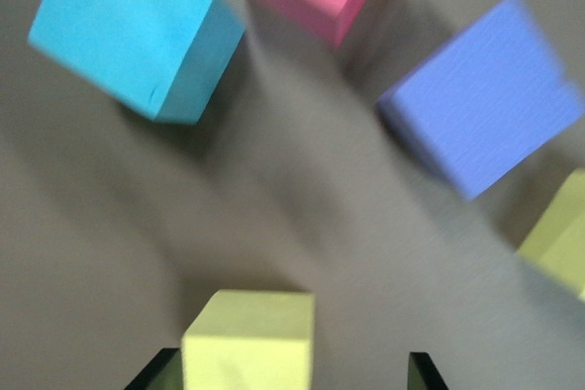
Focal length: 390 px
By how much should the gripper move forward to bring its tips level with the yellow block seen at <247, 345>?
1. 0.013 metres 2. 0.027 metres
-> 2
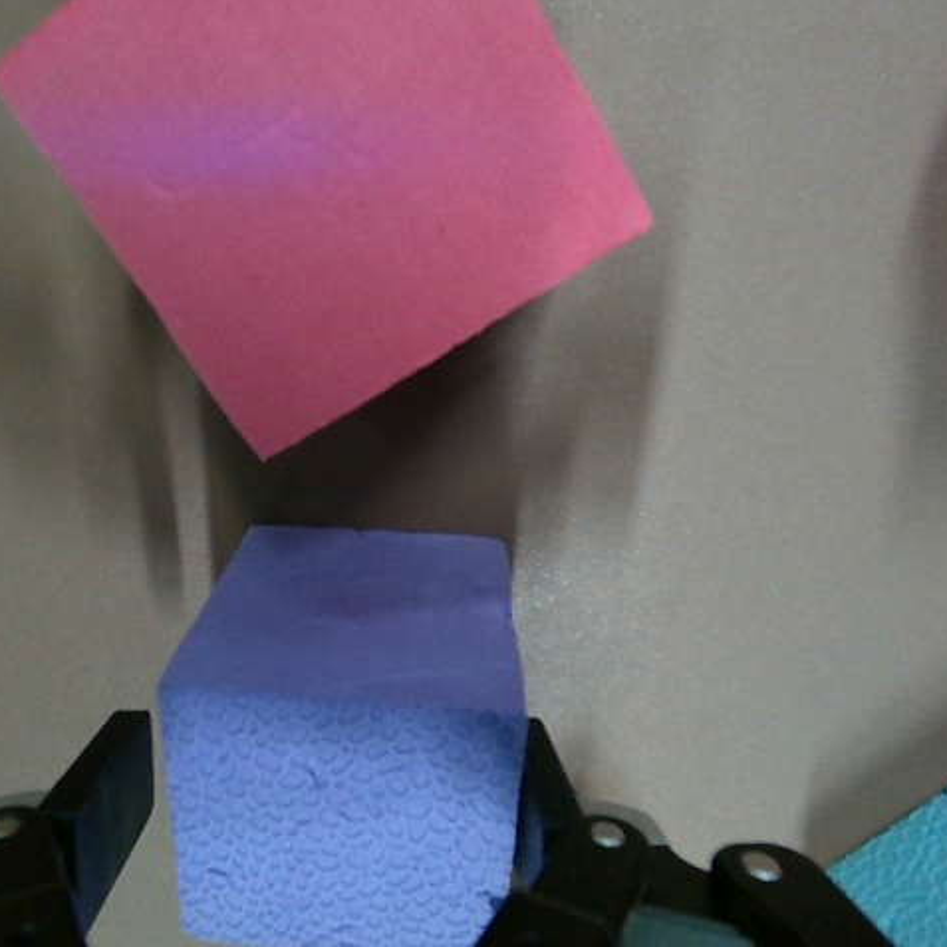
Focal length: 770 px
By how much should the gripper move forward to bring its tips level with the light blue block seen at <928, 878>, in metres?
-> 0.009 metres
